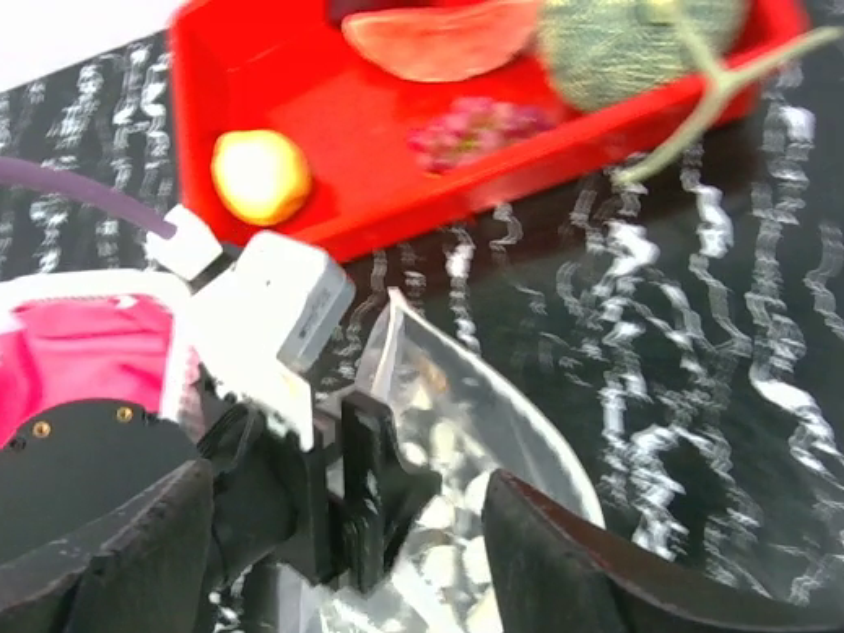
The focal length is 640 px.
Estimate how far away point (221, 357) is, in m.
0.24
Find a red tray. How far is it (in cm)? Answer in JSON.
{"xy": [256, 64], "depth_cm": 63.9}
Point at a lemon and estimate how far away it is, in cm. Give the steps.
Location: (261, 170)
Endpoints: (212, 177), (311, 177)
Size in pixels = 311 - 212 = 99 px
Real size ≈ 8.5 cm
Distance from the camera = focal length * real size / size in pixels = 640 * 8.5 / 99 = 54.9 cm
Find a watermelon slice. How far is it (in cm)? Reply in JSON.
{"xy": [436, 44], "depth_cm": 50.6}
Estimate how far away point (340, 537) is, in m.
0.28
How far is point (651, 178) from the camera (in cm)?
45.8
